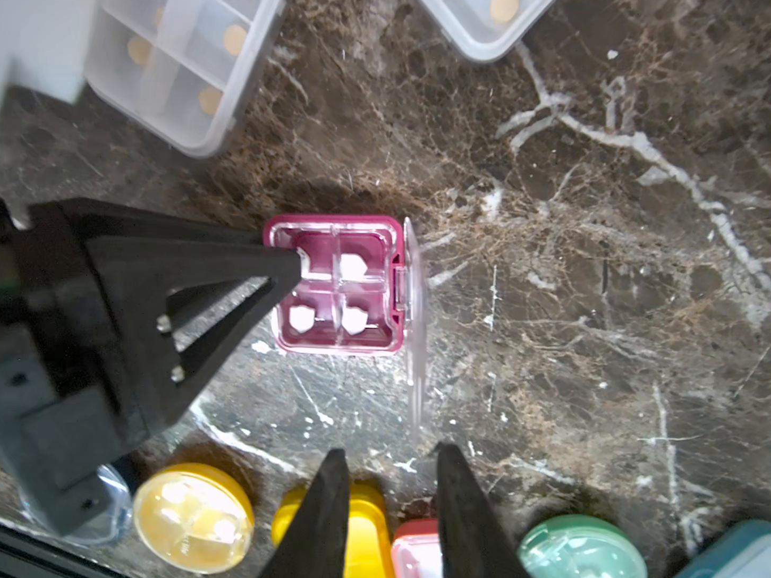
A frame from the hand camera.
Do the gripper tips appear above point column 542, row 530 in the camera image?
Yes.

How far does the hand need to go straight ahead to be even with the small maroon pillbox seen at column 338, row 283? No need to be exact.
10 centimetres.

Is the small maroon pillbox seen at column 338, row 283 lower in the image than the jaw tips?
No.

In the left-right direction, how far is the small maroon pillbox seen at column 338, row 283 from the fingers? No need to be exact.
3 centimetres to the left.

